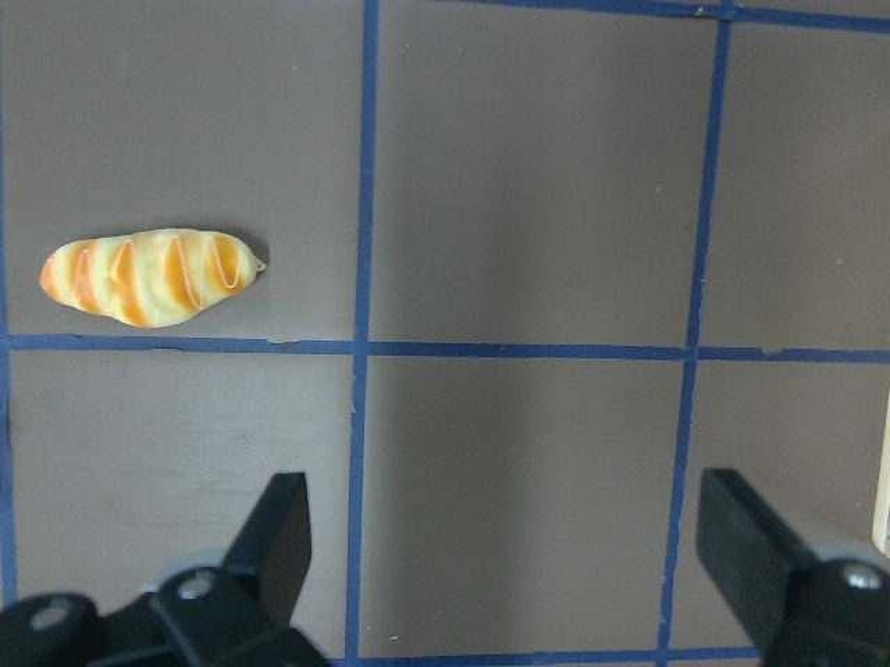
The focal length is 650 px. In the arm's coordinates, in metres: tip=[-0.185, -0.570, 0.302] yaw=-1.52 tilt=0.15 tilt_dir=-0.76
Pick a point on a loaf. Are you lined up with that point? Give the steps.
Loaf: pixel (150, 277)
Where the gripper would land: (437, 341)
Error right in the image ≈ -0.178 m
Error up in the image ≈ 0.049 m
Image right, in the arm's axes = (cos(yaw), sin(yaw)) = (cos(-1.52), sin(-1.52)) = (0.051, -0.999)
Image up, in the arm's axes = (-sin(yaw), cos(yaw)) = (0.999, 0.051)
Move = error right × image right + error up × image up = -0.178 × (0.051, -0.999) + 0.049 × (0.999, 0.051) = (0.040, 0.180) m
Goal = tip + move = (-0.185, -0.570) + (0.040, 0.180) = (-0.145, -0.390) m
Length of the move = √(0.040² + 0.180²) = 0.184 m
Lined up (within 0.02 m)? 0.184 ≥ 0.02, so no
